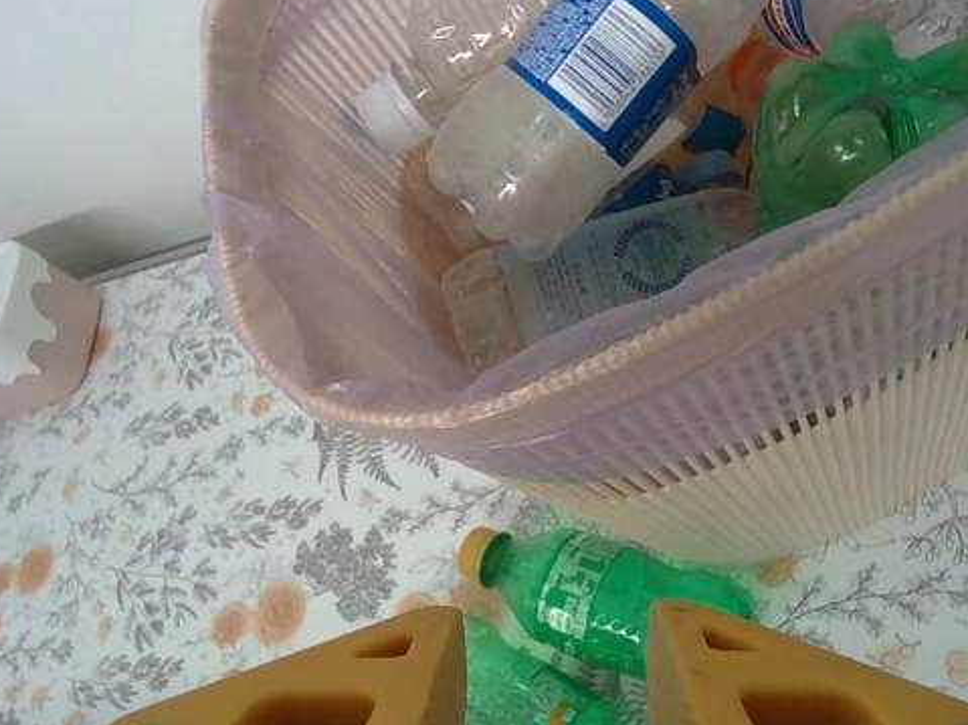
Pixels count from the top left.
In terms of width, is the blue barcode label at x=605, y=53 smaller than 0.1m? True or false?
True.
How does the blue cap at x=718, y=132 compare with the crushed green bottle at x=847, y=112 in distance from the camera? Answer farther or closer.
Farther.
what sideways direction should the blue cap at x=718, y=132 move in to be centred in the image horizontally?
Left.
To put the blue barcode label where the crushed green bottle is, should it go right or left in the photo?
Right.
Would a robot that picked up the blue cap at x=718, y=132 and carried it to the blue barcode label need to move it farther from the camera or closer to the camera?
Closer.
